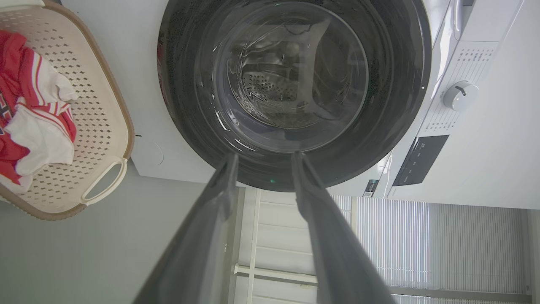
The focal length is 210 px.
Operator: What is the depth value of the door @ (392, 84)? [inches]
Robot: Approximately 14.2 in
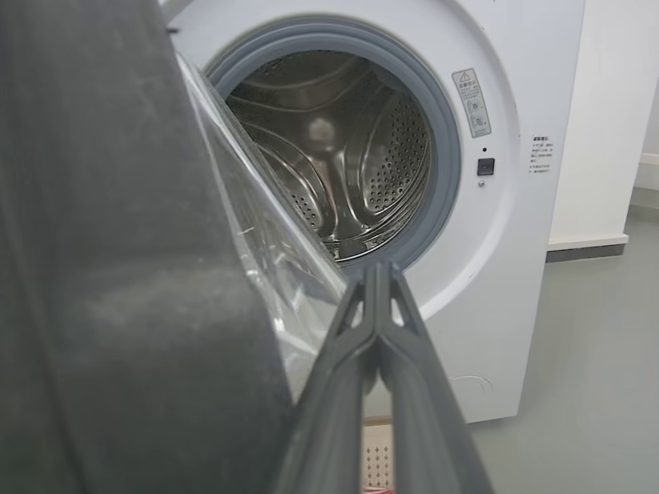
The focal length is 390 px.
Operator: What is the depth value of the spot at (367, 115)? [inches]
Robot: Approximately 31.9 in
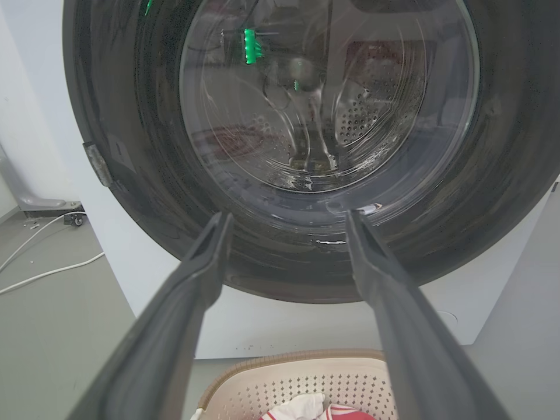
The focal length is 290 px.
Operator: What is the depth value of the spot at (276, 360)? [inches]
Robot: Approximately 16.4 in
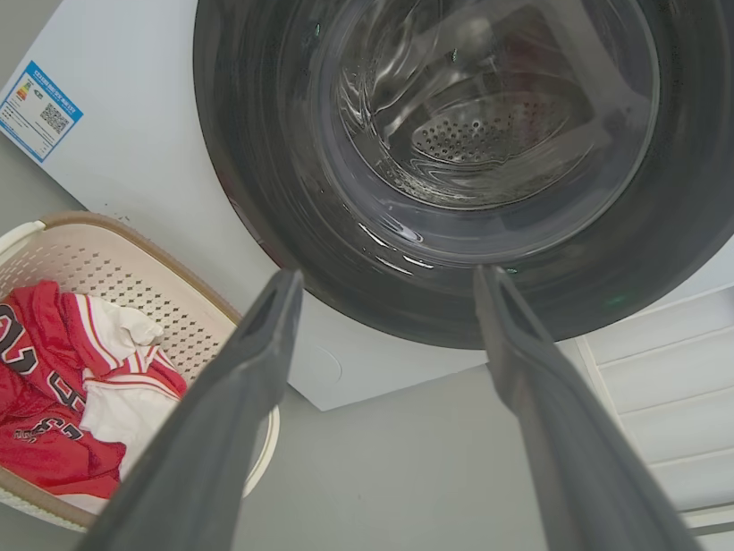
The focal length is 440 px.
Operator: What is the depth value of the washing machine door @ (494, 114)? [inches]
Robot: Approximately 16.6 in
